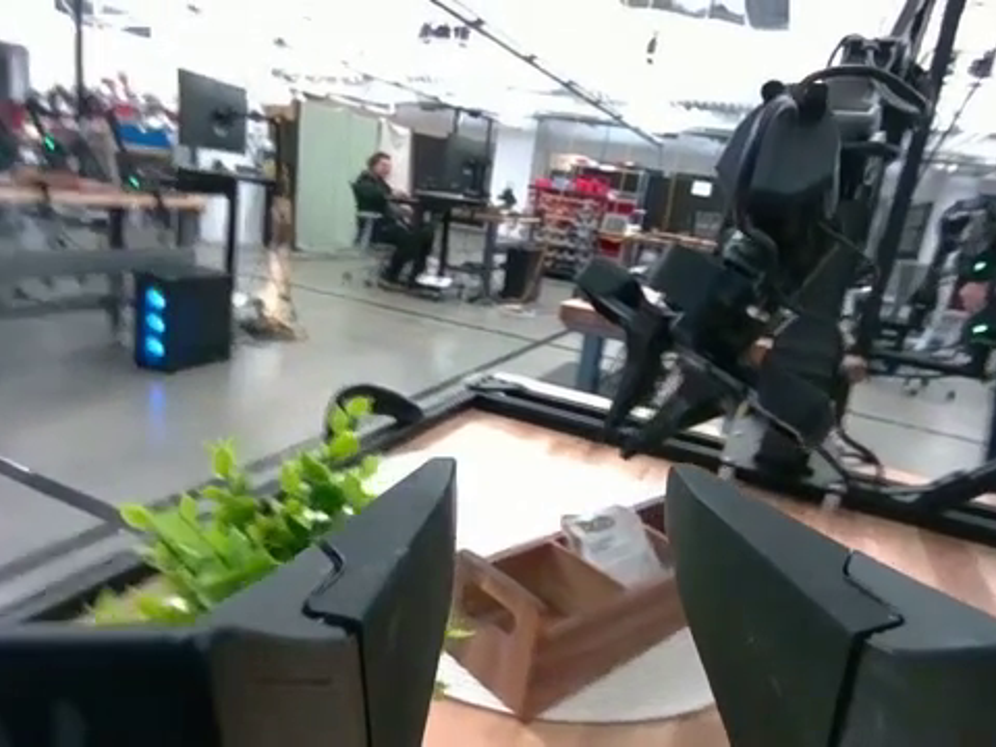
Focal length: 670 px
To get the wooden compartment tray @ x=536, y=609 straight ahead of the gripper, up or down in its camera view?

Down

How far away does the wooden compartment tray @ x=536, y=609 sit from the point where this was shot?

Around 0.345 metres

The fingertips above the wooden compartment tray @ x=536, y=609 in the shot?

Yes

